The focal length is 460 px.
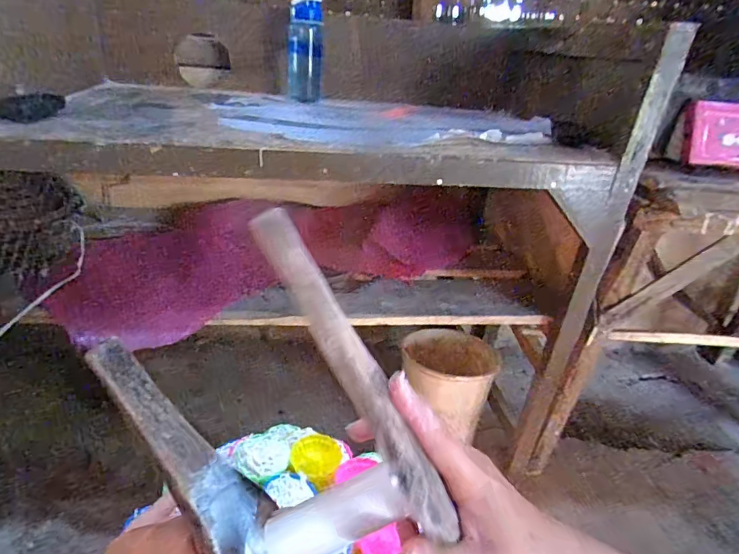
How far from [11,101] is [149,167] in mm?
218

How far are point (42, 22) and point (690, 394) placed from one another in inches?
80.77

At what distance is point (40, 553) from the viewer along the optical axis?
83.9cm

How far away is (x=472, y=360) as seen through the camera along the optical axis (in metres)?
1.12

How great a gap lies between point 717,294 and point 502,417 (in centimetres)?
108.1

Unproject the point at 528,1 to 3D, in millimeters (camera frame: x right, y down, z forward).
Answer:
(393, -683, 1211)

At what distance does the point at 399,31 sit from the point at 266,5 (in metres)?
0.34

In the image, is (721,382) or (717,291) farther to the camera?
(717,291)

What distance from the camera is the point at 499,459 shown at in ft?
3.54

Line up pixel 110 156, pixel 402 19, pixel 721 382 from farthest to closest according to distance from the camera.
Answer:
pixel 721 382, pixel 402 19, pixel 110 156

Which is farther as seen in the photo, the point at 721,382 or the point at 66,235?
the point at 721,382

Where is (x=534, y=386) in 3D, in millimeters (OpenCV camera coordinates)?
(348, 234, 988)

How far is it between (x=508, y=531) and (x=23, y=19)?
4.650 feet

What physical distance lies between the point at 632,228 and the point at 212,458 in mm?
797

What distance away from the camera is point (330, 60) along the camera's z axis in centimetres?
123.4

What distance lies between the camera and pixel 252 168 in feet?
2.13

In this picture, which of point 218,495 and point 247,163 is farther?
point 247,163

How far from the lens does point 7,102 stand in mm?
629

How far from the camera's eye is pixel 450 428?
1040mm

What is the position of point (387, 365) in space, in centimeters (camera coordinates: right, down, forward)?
(4.3, 21.8, 112.9)

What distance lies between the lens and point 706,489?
1082mm

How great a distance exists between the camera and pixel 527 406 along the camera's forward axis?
1.02 m

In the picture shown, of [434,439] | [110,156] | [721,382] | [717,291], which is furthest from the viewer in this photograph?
[717,291]
